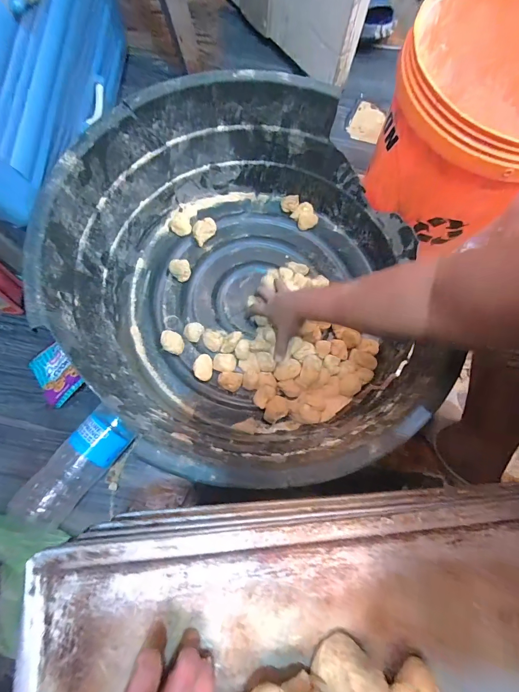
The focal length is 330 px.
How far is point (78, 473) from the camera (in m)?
0.481
